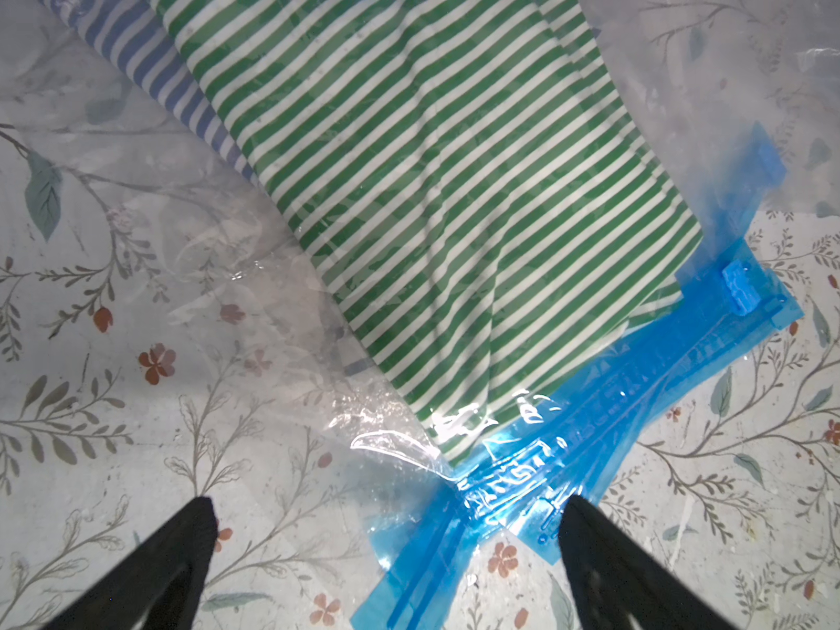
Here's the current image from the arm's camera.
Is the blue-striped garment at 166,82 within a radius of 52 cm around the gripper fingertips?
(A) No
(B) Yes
B
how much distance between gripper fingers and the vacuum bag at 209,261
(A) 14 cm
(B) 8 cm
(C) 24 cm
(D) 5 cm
A
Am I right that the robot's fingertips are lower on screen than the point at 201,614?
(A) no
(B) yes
A
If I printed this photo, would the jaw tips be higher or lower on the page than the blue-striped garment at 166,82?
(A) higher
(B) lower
B
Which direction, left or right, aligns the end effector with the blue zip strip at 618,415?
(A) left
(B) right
B
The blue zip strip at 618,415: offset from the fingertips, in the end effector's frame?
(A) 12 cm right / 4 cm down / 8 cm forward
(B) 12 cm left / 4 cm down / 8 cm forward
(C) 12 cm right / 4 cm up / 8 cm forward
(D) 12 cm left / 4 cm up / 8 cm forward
A
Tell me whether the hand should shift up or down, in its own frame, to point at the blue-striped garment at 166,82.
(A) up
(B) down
A
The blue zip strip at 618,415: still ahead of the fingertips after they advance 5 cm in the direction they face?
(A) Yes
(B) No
A
